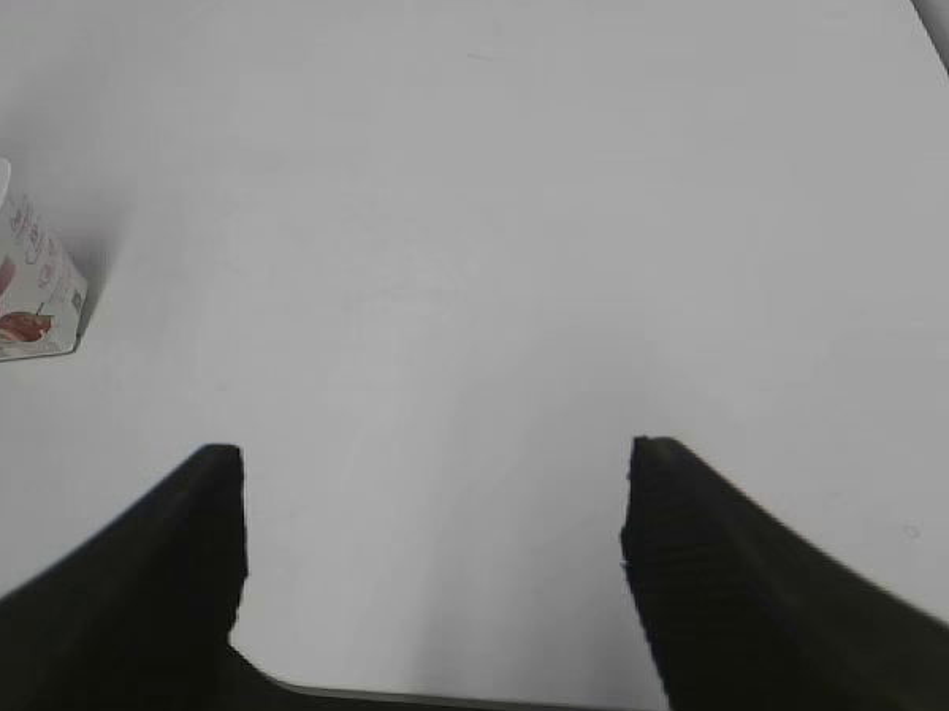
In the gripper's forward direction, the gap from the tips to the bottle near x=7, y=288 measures 26 cm.
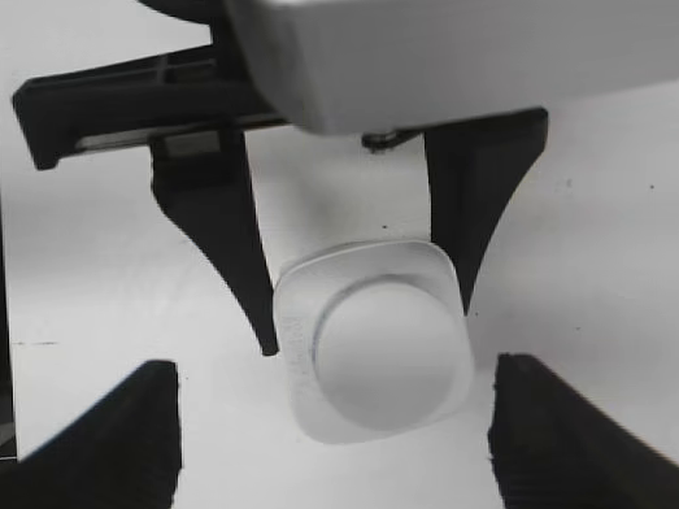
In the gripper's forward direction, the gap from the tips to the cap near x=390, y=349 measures 5 cm.
